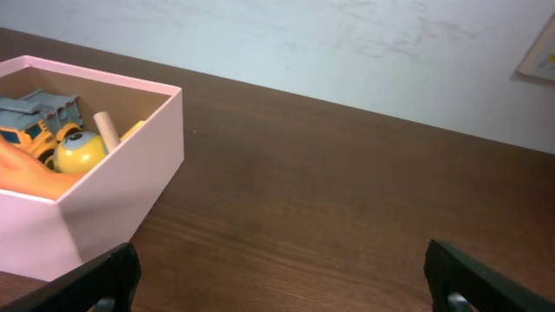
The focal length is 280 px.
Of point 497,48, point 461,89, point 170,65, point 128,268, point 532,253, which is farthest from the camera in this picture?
point 170,65

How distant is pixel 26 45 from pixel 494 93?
0.96 metres

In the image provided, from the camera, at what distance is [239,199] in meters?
0.33

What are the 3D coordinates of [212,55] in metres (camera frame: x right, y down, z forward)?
(-0.135, -0.213, 0.605)

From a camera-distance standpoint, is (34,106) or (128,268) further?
(34,106)

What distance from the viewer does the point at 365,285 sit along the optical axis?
26.9 centimetres

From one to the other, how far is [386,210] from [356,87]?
309mm

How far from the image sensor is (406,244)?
0.32 metres

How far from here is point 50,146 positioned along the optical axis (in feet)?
0.99

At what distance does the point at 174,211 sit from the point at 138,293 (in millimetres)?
92

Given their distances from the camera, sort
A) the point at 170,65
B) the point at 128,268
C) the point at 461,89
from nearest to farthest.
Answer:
the point at 128,268 → the point at 461,89 → the point at 170,65

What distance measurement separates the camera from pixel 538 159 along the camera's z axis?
55.3 cm

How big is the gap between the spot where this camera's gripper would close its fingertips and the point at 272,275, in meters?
0.18

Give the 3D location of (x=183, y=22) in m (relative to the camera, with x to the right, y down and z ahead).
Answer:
(-0.189, -0.272, 0.577)

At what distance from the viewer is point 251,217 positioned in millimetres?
315

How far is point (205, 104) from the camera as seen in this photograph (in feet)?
1.68

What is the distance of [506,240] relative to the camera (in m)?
0.35

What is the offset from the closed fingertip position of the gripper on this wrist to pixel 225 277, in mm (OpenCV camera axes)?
(-44, 76, 159)

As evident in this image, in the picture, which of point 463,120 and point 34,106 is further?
point 463,120

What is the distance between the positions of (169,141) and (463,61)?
0.54 meters

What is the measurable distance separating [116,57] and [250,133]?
39.8 cm

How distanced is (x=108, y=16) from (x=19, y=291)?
1.897ft

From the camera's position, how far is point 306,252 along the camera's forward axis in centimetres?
28.9

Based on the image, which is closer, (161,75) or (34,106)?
(34,106)

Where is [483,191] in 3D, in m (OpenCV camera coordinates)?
(0.322, 0.056, 0.431)

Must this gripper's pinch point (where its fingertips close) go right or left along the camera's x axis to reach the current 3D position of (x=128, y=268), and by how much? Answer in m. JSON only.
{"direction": "left", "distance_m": 0.048}

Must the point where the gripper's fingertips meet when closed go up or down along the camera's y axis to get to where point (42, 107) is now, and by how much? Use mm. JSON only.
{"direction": "up", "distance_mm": 85}
